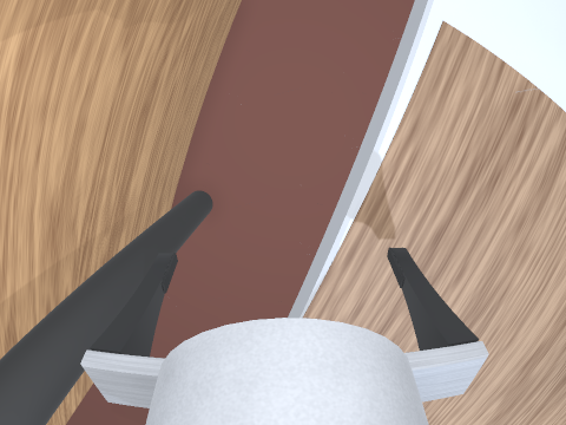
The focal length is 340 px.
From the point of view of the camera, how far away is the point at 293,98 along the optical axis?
1.026 meters

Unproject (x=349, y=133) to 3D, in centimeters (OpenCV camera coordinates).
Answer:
(21.1, -24.8, 105.1)

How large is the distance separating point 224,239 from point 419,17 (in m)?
1.078

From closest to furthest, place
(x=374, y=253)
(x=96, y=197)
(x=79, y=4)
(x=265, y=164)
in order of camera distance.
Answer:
(x=374, y=253), (x=79, y=4), (x=96, y=197), (x=265, y=164)

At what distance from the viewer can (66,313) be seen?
0.379 metres

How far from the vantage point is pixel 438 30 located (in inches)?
4.76

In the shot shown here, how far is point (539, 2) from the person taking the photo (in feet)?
0.368

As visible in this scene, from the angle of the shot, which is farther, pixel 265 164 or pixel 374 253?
pixel 265 164

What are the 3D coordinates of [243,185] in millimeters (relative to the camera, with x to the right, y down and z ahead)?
(-128, -86, 1106)

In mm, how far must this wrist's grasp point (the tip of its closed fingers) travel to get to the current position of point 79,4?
390

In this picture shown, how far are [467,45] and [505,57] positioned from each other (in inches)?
0.84

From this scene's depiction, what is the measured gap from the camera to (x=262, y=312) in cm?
123.2

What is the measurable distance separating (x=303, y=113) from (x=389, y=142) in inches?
37.23

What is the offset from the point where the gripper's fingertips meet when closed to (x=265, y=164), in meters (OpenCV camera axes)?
(-0.054, -0.170, 0.947)

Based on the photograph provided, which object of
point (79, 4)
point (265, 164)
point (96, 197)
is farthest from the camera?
point (265, 164)

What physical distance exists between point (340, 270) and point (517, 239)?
0.306 feet

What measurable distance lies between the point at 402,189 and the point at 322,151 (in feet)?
3.117

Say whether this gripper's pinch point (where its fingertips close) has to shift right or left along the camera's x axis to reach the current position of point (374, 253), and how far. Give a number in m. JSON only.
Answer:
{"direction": "right", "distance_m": 0.041}

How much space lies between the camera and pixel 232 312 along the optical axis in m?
1.236

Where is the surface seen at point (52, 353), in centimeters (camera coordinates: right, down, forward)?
(-26.9, 16.5, 31.3)

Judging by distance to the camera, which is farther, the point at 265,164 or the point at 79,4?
the point at 265,164

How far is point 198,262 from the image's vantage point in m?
1.184

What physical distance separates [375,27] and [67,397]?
4.411ft

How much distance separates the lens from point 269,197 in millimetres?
1114

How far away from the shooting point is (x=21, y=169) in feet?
1.059
